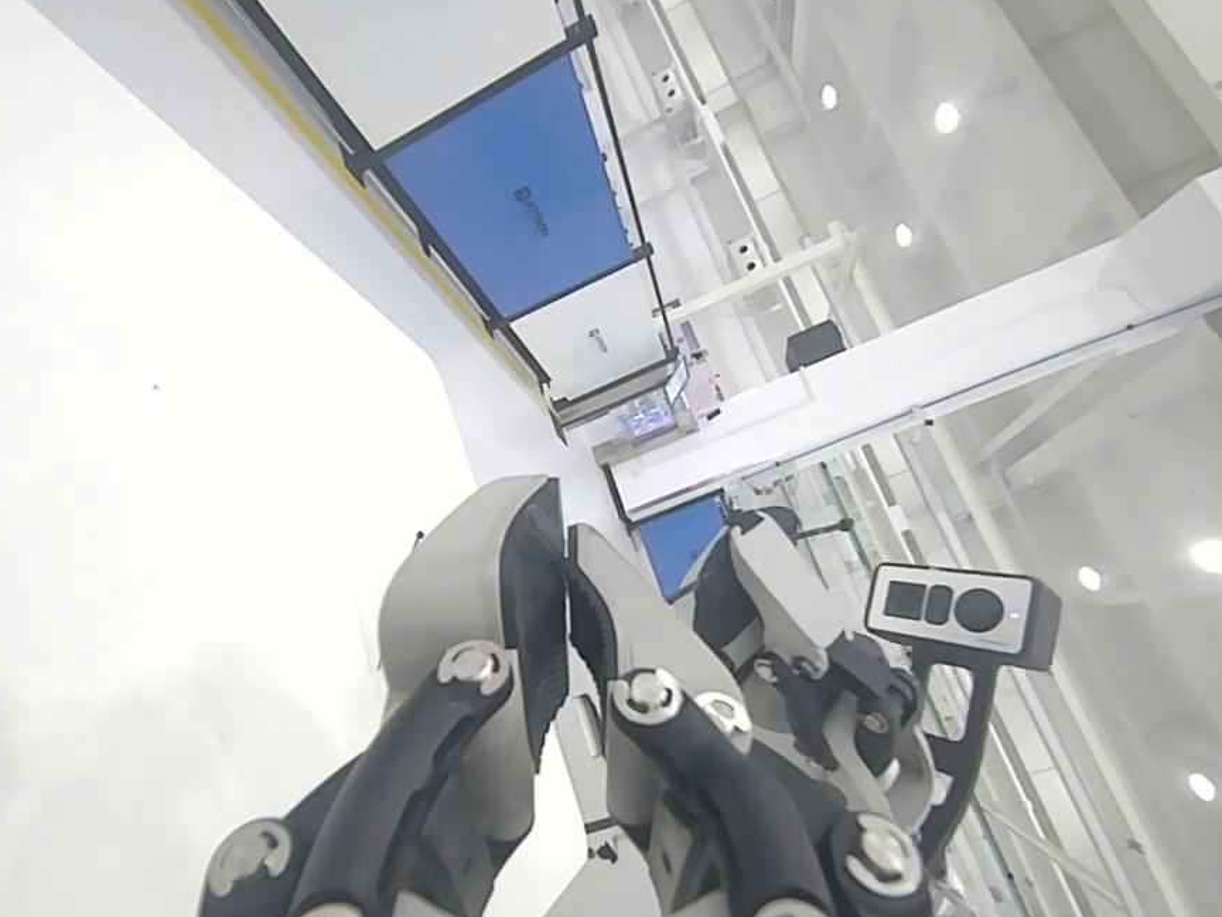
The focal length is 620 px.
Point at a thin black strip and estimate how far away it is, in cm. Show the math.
Position in the image: (582, 30)
Edge pixels: (354, 171), (595, 25)
Apparent size = √((595 - 354)² + (171 - 25)²) = 282 px
Real size ≈ 79.8 cm
Distance from the camera = focal length · real size / apparent size = 620 · 79.8 / 282 = 175.4 cm
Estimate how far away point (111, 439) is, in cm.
27.8
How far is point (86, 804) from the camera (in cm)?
21.9
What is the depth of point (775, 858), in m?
0.065
